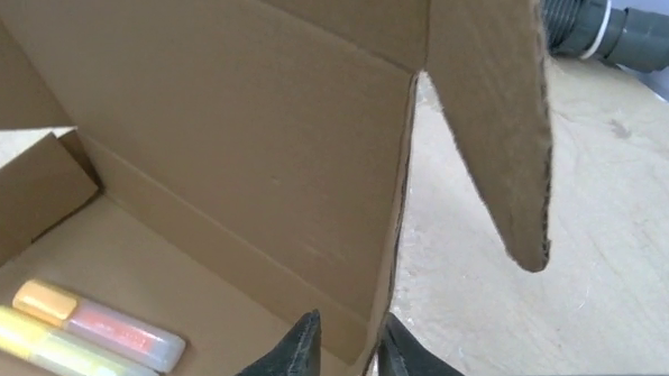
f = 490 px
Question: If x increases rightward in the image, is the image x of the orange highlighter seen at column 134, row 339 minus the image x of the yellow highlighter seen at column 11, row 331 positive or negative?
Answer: Positive

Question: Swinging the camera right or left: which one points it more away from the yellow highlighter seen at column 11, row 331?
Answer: Right

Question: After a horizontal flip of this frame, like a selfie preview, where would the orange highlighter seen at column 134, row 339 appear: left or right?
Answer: Right

